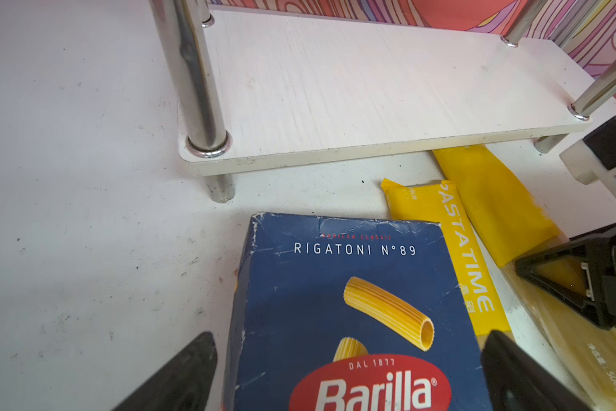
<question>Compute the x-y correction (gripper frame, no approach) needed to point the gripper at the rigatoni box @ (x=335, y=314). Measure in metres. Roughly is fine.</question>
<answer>left by 0.01 metres and down by 0.04 metres</answer>
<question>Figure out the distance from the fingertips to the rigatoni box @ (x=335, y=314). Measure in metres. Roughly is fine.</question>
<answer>0.07 metres</answer>
